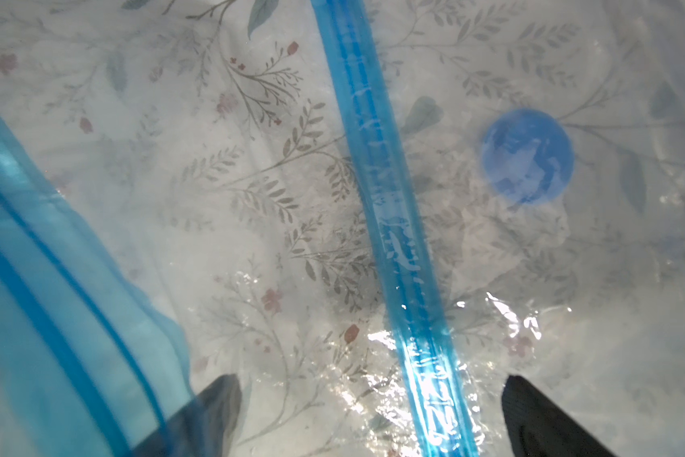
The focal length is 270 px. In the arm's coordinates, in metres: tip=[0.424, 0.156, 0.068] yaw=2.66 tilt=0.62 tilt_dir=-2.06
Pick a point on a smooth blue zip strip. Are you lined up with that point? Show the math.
Smooth blue zip strip: pixel (404, 264)
Spot straight below the gripper: (376, 352)
Offset right in the picture ≈ 0.016 m
Offset up in the picture ≈ 0.045 m
Picture right, in the arm's axes = (cos(yaw), sin(yaw)) = (cos(2.66), sin(2.66)) = (-0.886, 0.463)
Picture up, in the arm's axes = (-sin(yaw), cos(yaw)) = (-0.463, -0.886)
Move = offset right × picture right + offset up × picture up = 0.016 × (-0.886, 0.463) + 0.045 × (-0.463, -0.886) = (-0.035, -0.032) m
Goal = tip + move = (0.424, 0.156) + (-0.035, -0.032) = (0.389, 0.124) m
Distance to move = √((-0.035)² + (-0.032)²) = 0.047 m
Lined up (within 0.02 m)? 0.047 ≥ 0.02, so no
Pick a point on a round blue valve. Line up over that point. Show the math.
Round blue valve: pixel (527, 145)
Spot straight below the gripper: (376, 352)
Offset right in the picture ≈ 0.091 m
Offset up in the picture ≈ 0.114 m
Picture right, in the arm's axes = (cos(yaw), sin(yaw)) = (cos(2.66), sin(2.66)) = (-0.886, 0.463)
Picture up, in the arm's axes = (-sin(yaw), cos(yaw)) = (-0.463, -0.886)
Move = offset right × picture right + offset up × picture up = 0.091 × (-0.886, 0.463) + 0.114 × (-0.463, -0.886) = (-0.133, -0.059) m
Goal = tip + move = (0.424, 0.156) + (-0.133, -0.059) = (0.291, 0.097) m
Distance to move = √((-0.133)² + (-0.059)²) = 0.145 m
Lined up already (within 0.02 m)? 0.145 ≥ 0.02, so no
